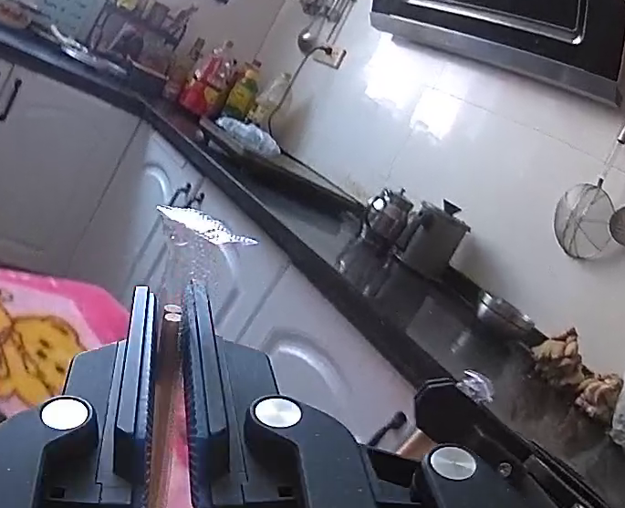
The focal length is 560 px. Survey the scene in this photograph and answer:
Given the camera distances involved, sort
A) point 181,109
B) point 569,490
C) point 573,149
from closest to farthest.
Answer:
1. point 569,490
2. point 573,149
3. point 181,109

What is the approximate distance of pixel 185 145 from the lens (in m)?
1.329

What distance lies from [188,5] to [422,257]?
135.9 centimetres

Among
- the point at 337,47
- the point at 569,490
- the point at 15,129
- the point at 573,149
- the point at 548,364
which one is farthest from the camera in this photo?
the point at 337,47

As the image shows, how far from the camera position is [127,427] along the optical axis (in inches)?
3.00

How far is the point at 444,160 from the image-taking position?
1.498 meters

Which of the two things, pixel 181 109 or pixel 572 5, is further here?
pixel 181 109

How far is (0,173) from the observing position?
1.387 metres

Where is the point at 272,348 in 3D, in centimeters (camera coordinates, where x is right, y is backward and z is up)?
(-6.5, -96.3, -16.3)

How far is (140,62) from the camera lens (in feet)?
6.059

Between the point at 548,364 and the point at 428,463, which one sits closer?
the point at 428,463

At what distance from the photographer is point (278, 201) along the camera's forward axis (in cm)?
116.2

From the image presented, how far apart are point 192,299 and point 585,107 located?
1.350 metres

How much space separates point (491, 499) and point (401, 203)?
129.6cm

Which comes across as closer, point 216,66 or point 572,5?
point 572,5

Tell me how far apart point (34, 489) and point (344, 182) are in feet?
5.574

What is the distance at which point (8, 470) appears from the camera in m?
0.061

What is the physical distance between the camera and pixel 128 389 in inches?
3.33

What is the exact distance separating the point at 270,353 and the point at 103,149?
0.908 meters

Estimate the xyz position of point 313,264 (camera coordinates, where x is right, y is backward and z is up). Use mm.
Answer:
(2, -926, -16)

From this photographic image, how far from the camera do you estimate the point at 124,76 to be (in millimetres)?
1670

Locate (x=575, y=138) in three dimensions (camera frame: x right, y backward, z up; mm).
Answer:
(644, -1227, 244)

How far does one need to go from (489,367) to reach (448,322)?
14.9 centimetres
